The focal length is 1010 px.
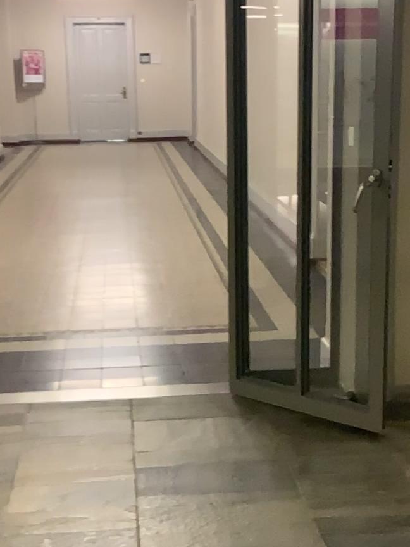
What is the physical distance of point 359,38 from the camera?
3.85 meters

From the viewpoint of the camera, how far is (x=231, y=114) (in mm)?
4332

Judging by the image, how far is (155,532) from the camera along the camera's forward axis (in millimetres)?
3287

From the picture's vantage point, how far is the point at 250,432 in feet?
13.6

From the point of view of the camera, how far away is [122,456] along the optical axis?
392 cm

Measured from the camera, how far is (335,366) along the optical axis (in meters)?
4.28

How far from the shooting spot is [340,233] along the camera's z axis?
3.99 m
